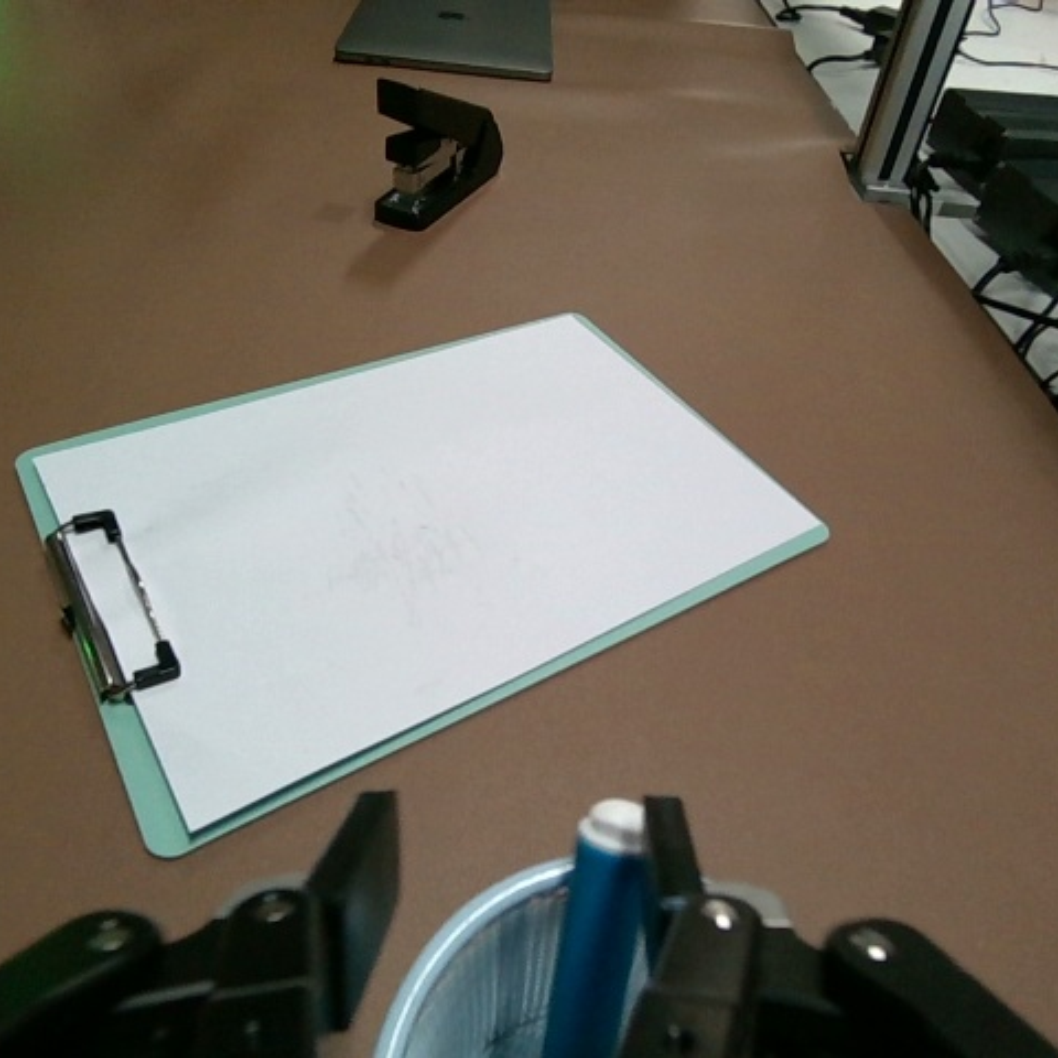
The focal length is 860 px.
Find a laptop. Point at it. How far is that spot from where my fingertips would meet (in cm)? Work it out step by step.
Where the fingertips would meet: at (524, 843), depth ~ 16.4 cm
Laptop: at (494, 38), depth ~ 89.4 cm
Forward = object depth - fingertip depth = 89.4 - 16.4 = 73.0 cm
Right of the fingertips ~ -8.0 cm
Down from the fingertips ~ -58.2 cm
Total distance = sqrt(forward**2 + right**2 + down**2) = sqrt(73.0**2 + (-8.0)**2 + (-58.2)**2) = 93.7 cm
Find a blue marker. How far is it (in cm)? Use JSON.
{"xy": [602, 924], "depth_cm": 16.3}
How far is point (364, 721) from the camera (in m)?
0.303
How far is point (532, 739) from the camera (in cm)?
30.8
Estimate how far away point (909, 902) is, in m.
0.280
